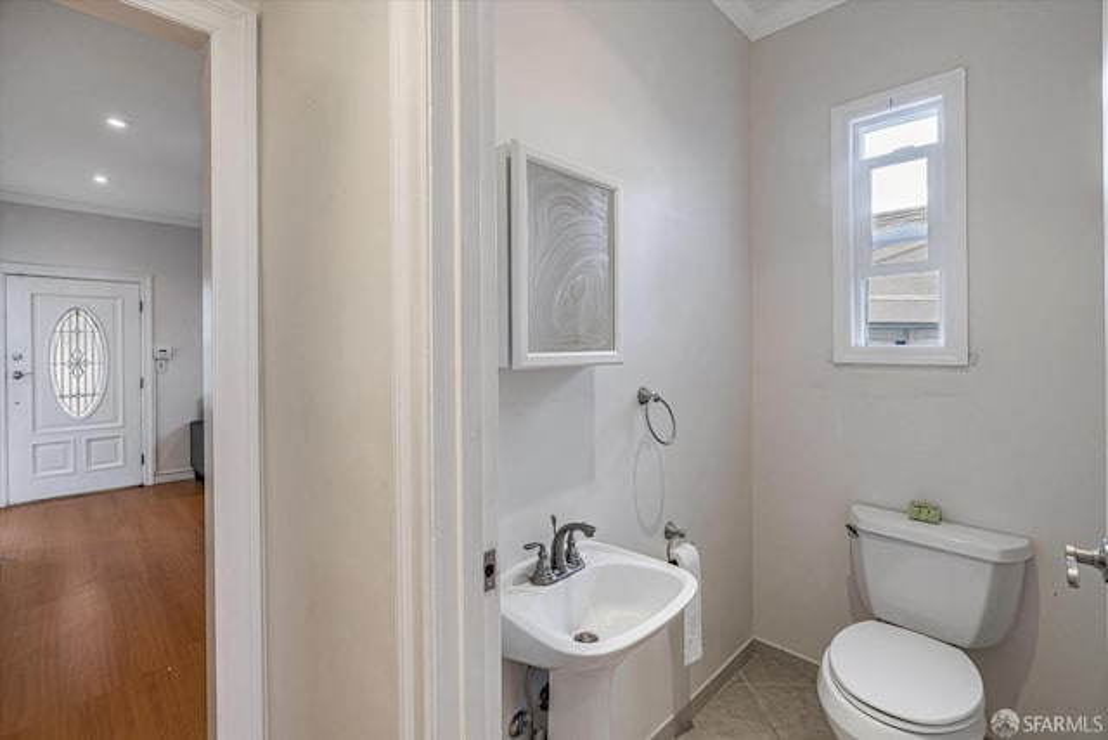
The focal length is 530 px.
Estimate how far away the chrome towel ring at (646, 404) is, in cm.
179.6
